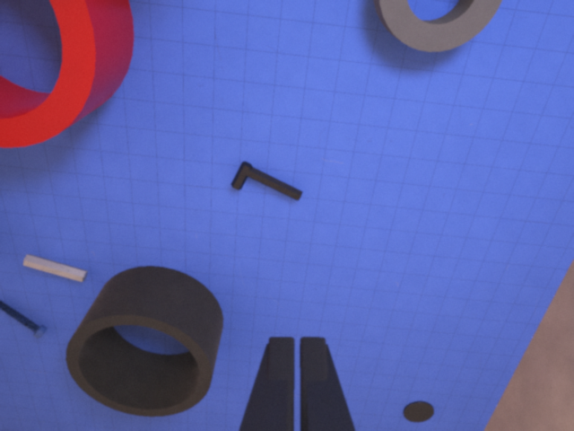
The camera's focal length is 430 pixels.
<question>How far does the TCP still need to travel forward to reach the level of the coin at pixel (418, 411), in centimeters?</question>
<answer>17.4 cm</answer>
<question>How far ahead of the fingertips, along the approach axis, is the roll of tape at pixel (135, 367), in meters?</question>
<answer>0.159 m</answer>
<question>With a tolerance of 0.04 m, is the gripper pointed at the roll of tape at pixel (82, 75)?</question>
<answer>no</answer>
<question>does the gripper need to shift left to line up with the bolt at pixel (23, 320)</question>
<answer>yes</answer>
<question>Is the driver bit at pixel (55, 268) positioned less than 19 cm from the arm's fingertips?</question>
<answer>no</answer>
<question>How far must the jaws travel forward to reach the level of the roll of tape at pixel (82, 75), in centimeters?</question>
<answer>12.3 cm</answer>
